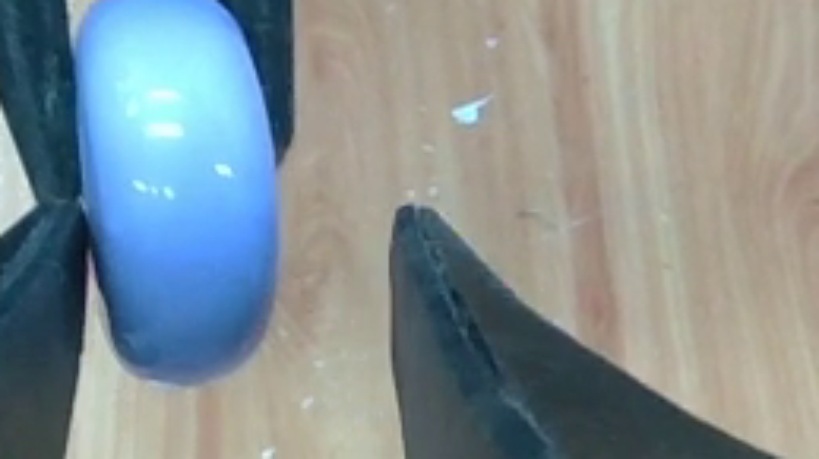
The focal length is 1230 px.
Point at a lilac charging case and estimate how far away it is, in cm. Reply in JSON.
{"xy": [169, 102], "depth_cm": 13.7}
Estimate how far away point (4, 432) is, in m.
0.105
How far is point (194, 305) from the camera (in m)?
0.136
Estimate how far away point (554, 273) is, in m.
0.440
